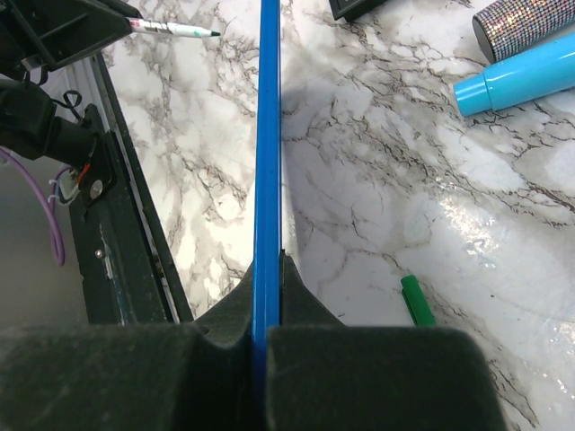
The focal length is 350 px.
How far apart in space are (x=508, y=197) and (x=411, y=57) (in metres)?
0.149

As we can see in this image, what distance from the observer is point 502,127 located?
0.252 metres

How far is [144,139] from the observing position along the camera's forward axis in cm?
49.3

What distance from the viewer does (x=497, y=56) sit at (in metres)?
0.246

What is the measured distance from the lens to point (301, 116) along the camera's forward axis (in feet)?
1.157

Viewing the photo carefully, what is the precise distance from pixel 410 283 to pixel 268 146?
19.5 cm

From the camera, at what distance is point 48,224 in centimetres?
57.5

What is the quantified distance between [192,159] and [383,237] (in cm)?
25.5

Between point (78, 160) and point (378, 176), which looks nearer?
point (378, 176)

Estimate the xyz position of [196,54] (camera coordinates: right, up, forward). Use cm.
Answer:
(-12.8, 22.3, 48.0)

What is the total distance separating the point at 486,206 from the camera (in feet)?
0.801

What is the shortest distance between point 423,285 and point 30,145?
19.76 inches

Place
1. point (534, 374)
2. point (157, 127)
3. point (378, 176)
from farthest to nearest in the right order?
point (157, 127)
point (378, 176)
point (534, 374)

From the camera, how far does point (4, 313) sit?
575 millimetres

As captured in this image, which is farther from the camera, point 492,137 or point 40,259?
point 40,259

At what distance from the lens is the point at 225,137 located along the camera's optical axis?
0.404m

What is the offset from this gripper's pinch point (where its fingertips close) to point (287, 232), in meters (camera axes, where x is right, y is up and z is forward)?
(0.004, 0.006, 0.176)

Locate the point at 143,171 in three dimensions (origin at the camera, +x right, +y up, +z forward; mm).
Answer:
(-198, 63, 474)

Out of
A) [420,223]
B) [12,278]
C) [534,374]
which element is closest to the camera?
[534,374]

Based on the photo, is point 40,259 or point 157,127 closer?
point 157,127

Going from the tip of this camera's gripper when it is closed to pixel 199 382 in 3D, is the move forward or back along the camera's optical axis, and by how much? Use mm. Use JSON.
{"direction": "back", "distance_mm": 105}

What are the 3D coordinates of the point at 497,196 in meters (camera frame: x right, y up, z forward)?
(0.144, 0.015, 0.242)

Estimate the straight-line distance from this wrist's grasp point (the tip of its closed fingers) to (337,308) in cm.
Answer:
15.0

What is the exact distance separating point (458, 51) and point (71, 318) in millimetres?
542

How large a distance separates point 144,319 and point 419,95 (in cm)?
36.1

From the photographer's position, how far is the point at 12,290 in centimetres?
58.2

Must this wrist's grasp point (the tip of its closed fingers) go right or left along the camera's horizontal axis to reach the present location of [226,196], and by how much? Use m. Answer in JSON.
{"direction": "left", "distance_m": 0.062}
